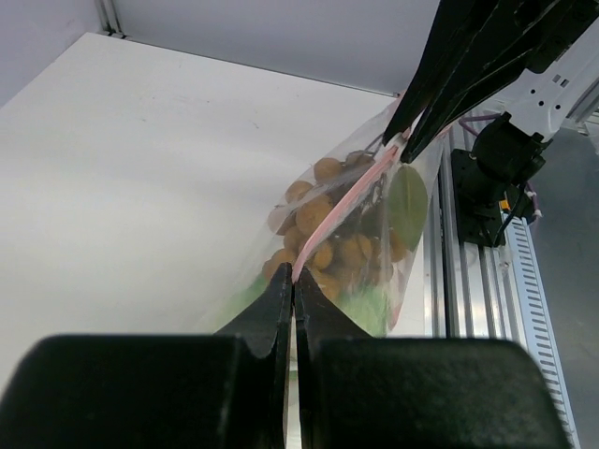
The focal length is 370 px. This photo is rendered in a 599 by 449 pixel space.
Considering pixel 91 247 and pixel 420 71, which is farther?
pixel 91 247

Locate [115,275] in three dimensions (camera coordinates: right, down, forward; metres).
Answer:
(-0.228, 0.058, 0.445)

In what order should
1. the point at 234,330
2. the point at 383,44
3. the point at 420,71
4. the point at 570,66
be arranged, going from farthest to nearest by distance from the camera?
1. the point at 383,44
2. the point at 570,66
3. the point at 420,71
4. the point at 234,330

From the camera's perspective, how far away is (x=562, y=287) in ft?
1.688

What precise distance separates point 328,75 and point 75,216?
58.4cm

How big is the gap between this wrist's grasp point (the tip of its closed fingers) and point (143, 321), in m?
0.334

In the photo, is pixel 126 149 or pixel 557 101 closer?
pixel 557 101

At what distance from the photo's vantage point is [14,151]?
1.769ft

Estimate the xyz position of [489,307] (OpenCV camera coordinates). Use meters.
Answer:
(0.252, 0.106, 0.483)

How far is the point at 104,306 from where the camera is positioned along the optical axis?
1.384ft

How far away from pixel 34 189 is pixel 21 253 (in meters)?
0.105

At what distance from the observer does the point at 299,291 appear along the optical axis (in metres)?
0.113

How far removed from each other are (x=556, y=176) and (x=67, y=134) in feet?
2.748

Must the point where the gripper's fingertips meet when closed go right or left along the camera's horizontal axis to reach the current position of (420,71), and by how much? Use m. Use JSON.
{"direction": "right", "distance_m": 0.059}

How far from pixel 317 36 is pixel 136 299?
2.026 feet

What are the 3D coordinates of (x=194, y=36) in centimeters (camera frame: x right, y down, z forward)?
(-23.4, -42.1, 79.3)

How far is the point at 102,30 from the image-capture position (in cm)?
79.0

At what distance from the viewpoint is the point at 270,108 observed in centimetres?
67.1

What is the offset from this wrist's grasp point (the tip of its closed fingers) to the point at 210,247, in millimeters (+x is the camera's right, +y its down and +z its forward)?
(-119, 7, 337)

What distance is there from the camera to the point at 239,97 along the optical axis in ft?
2.231

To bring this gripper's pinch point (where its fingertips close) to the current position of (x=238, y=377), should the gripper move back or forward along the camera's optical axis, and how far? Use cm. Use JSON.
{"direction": "back", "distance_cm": 11.5}

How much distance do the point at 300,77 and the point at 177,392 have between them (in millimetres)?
789

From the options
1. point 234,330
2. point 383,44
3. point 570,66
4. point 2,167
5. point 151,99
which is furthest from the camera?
point 383,44

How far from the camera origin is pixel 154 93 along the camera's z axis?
0.659m

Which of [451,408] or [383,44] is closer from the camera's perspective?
[451,408]

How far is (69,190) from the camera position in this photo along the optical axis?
1.674 ft

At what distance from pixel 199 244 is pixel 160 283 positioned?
0.072m
